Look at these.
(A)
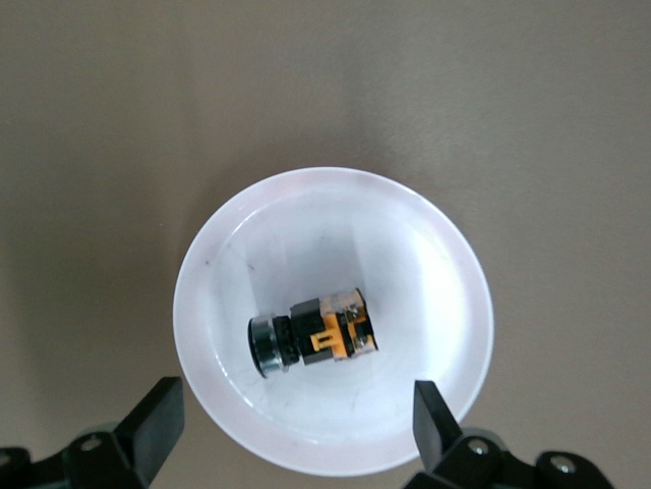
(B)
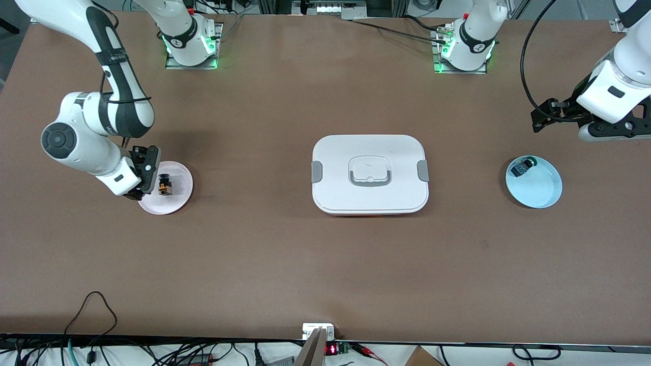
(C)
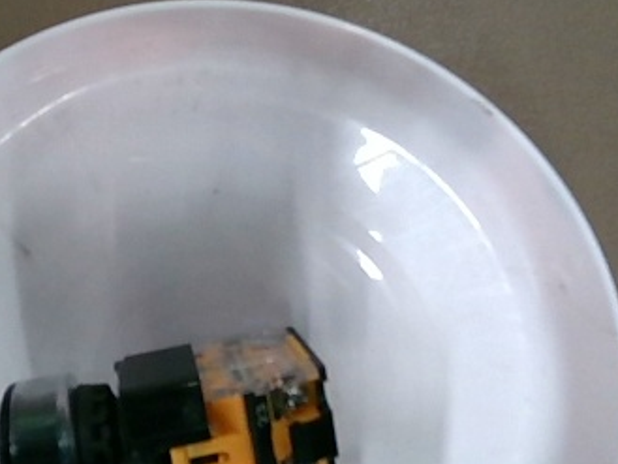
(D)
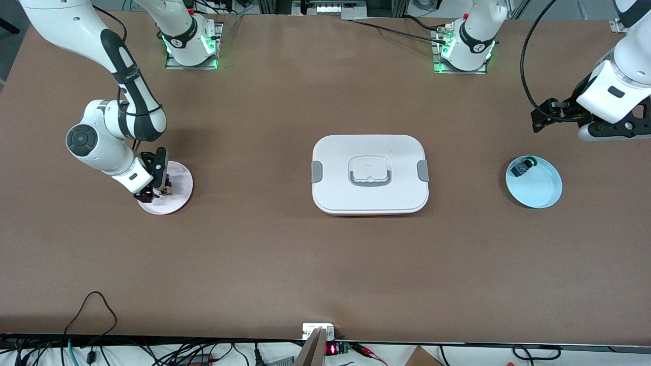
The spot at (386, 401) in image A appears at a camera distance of 0.247 m.
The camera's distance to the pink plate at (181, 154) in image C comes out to 0.166 m.
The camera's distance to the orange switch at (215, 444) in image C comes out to 0.145 m.
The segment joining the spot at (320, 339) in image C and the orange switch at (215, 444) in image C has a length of 0.042 m.
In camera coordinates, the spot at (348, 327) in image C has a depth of 0.176 m.
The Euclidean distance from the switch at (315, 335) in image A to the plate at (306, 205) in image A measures 0.075 m.
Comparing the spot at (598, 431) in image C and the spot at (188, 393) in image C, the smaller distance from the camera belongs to the spot at (188, 393) in image C.
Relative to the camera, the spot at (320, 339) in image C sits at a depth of 0.177 m.
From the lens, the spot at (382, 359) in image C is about 0.178 m away.
